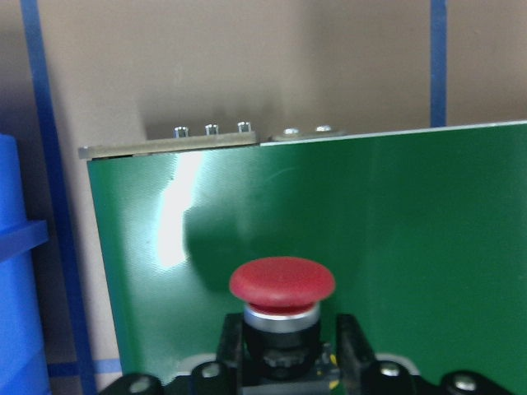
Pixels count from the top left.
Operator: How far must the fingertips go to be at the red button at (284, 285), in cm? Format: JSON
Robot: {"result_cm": 3.1}
